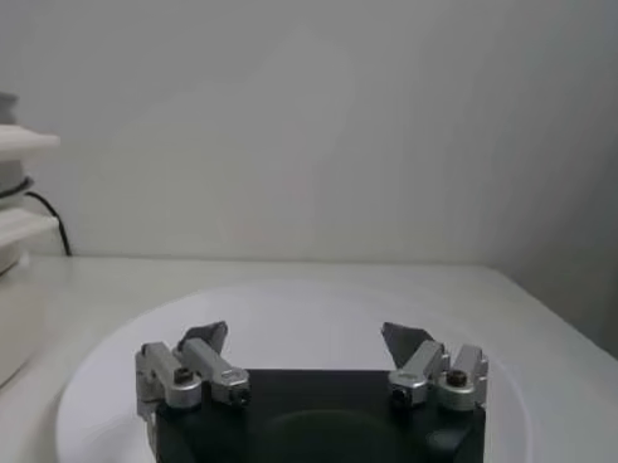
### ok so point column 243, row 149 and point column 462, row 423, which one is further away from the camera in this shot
point column 243, row 149

